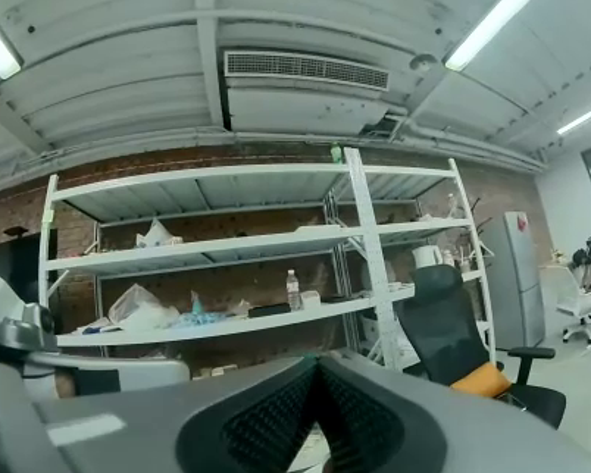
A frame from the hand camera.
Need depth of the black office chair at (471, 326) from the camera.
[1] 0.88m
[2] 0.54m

1

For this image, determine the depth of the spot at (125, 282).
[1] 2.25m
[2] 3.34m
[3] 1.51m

3

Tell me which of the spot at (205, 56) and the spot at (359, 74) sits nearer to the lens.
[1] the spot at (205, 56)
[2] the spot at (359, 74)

1

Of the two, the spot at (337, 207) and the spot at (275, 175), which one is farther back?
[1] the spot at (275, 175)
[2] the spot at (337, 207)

2

